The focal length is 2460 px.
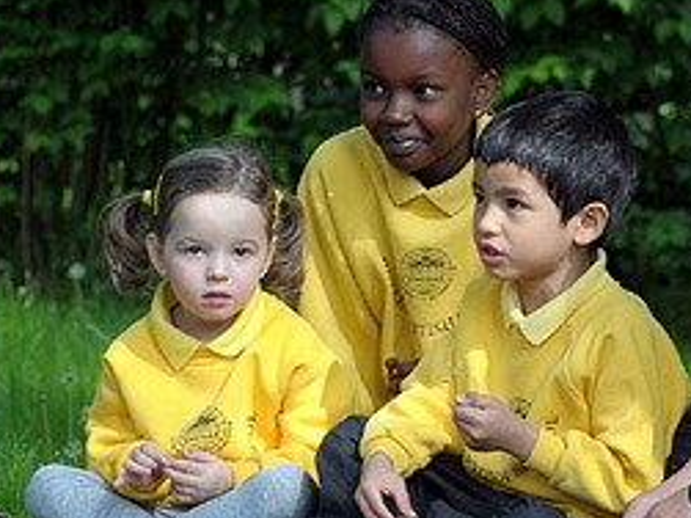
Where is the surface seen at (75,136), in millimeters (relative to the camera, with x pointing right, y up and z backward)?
(-951, 432, -8665)

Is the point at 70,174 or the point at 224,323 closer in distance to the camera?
the point at 224,323

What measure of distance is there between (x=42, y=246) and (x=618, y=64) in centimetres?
228

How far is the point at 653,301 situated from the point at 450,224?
3346mm

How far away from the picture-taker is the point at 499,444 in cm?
485

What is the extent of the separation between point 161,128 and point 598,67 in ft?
5.34

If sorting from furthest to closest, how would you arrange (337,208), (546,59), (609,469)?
(546,59) → (337,208) → (609,469)

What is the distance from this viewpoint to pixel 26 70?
28.7ft

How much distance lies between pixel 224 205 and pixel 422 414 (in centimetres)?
65

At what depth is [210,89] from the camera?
28.2ft

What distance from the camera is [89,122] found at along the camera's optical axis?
8.66 meters

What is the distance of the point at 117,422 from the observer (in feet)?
18.0

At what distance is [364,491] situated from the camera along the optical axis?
498cm

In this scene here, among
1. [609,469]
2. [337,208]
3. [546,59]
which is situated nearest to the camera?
[609,469]

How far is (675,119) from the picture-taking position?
8.44 m

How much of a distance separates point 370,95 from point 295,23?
2993mm

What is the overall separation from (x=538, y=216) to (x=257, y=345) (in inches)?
30.0

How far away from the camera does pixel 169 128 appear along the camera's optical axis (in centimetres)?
880

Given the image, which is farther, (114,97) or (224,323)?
(114,97)

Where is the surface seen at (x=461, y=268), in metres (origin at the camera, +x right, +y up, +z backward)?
(0.27, -0.02, -5.65)

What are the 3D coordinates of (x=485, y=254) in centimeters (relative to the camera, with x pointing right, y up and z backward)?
(28, 1, -498)

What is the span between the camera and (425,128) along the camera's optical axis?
18.3ft

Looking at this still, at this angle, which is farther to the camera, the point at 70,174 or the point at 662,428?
the point at 70,174
